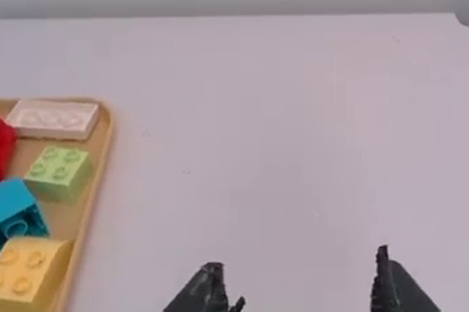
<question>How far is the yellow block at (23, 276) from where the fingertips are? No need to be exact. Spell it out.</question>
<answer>ten inches</answer>
